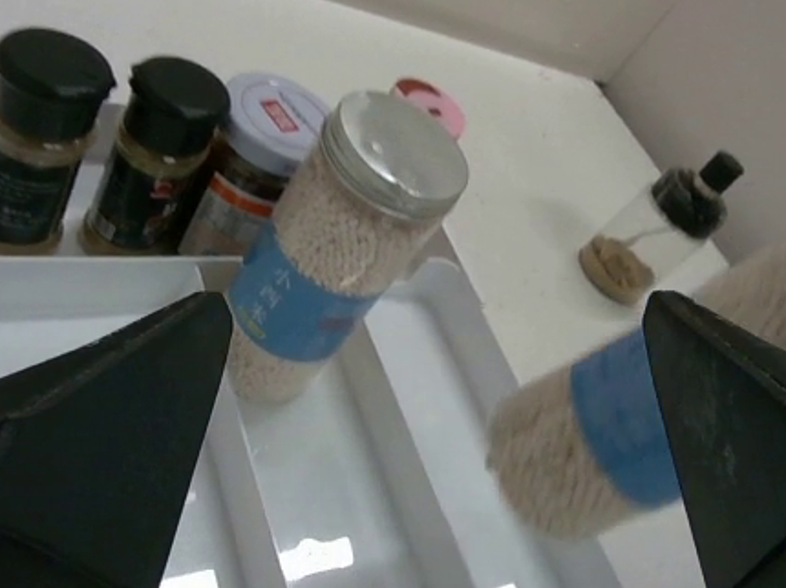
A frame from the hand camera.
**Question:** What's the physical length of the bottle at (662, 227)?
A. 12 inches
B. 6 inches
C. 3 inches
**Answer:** B

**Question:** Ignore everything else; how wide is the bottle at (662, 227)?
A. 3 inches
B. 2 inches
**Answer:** B

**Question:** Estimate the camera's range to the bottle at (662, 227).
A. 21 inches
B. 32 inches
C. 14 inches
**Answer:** A

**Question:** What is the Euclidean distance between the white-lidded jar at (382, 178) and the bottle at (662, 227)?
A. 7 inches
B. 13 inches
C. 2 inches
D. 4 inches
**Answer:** B

